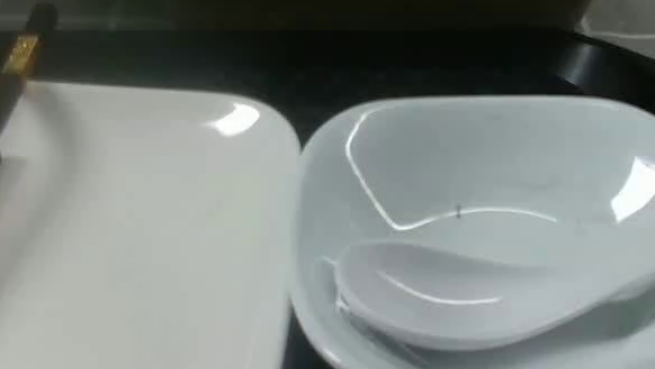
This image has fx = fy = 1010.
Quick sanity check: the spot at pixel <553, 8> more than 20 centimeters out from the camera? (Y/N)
Y.
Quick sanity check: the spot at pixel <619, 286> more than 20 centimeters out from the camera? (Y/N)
Y.
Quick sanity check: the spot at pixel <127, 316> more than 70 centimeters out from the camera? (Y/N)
N.
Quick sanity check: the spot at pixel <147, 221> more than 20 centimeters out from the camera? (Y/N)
Y.
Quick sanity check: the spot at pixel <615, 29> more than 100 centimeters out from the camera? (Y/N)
N.
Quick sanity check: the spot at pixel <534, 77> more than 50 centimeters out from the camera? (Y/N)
N.
